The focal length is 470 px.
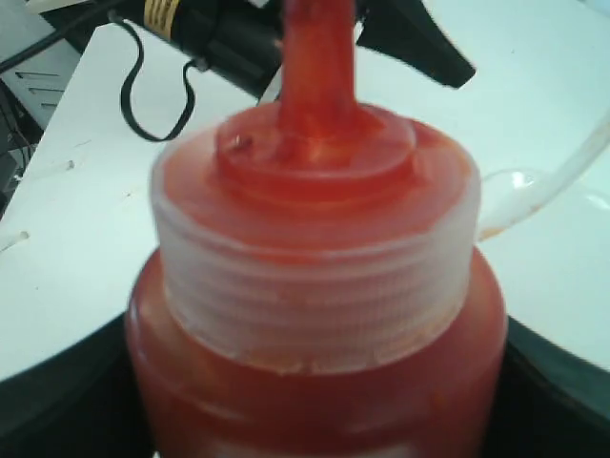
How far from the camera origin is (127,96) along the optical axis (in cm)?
64.1

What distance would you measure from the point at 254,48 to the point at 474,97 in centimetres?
31.0

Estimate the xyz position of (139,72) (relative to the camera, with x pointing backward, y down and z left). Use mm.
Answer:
(-694, -200, 242)

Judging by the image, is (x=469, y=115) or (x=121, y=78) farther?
(x=121, y=78)

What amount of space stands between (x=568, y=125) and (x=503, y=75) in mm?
103

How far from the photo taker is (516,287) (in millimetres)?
306

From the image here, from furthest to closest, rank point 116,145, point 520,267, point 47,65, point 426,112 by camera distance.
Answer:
point 47,65 → point 116,145 → point 426,112 → point 520,267

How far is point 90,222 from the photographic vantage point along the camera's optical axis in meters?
0.453

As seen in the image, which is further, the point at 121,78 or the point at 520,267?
the point at 121,78

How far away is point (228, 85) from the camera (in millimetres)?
607

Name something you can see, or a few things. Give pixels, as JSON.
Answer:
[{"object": "ribbed cap", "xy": [315, 259]}, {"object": "bottle", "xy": [315, 383]}]

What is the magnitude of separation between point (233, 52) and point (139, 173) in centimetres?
30.1

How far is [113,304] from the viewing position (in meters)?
0.369

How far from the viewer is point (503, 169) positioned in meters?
0.388

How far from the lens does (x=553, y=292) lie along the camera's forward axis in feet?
0.977

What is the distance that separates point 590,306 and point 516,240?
0.064 m

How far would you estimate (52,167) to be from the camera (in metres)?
0.543

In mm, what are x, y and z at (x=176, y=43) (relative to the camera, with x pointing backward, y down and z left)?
(-246, -86, 67)
